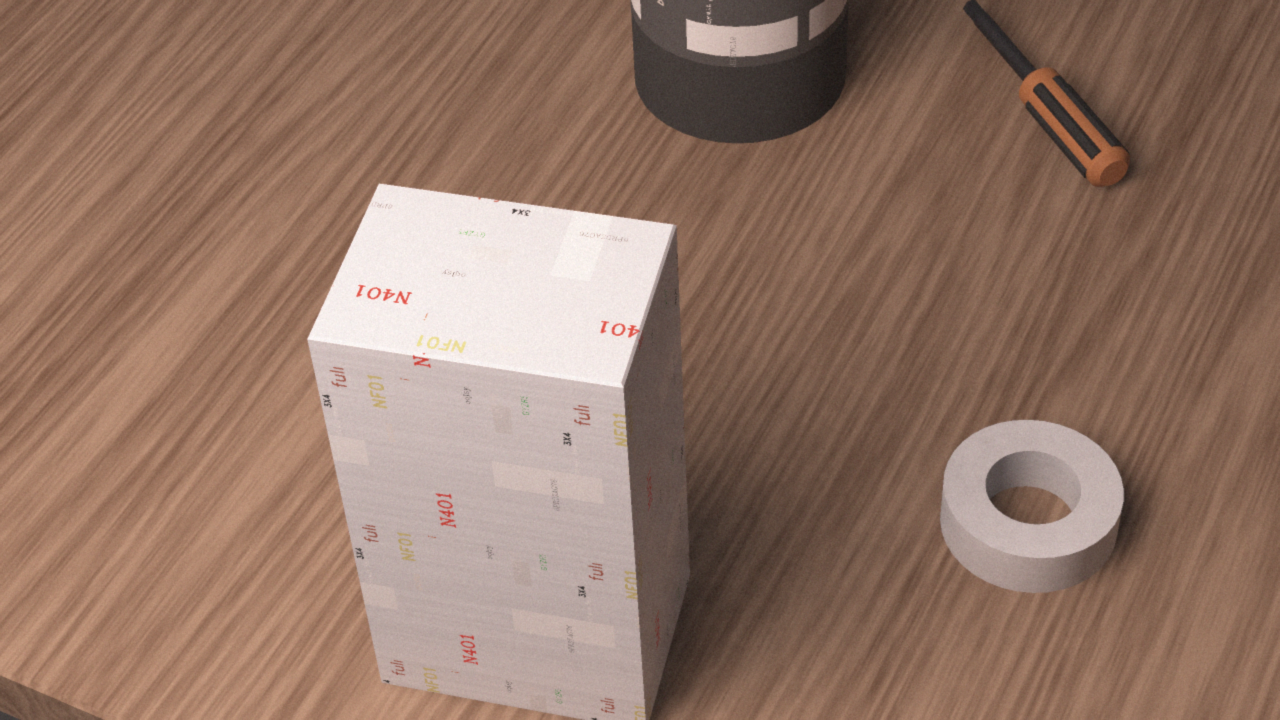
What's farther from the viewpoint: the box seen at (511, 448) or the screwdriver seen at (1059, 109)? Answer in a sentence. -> From the camera's viewpoint, the farther of the box seen at (511, 448) and the screwdriver seen at (1059, 109) is the screwdriver.
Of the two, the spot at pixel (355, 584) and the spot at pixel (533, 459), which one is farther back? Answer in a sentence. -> In terms of distance to the camera, between the spot at pixel (355, 584) and the spot at pixel (533, 459) the larger belongs to the spot at pixel (355, 584).
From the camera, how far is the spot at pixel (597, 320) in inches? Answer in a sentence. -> Relative to the camera, the spot at pixel (597, 320) sits at a depth of 24.4 inches.
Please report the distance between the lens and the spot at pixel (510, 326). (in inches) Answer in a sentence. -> The range from the camera to the spot at pixel (510, 326) is 24.4 inches.
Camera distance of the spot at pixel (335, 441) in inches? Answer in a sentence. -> The distance from the camera to the spot at pixel (335, 441) is 25.6 inches.
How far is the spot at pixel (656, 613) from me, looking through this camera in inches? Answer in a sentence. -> The spot at pixel (656, 613) lies at roughly 27.9 inches from the camera.
